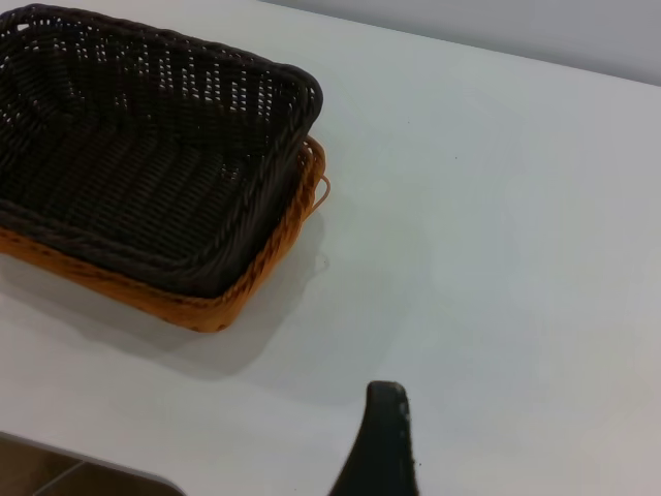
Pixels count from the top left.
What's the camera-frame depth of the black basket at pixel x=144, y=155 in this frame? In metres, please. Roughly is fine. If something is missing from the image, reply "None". 0.61
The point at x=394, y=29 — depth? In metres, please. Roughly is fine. 0.82
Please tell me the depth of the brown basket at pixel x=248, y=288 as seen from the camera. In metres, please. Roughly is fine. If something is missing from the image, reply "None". 0.46
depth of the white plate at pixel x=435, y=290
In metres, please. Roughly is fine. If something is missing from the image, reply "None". None
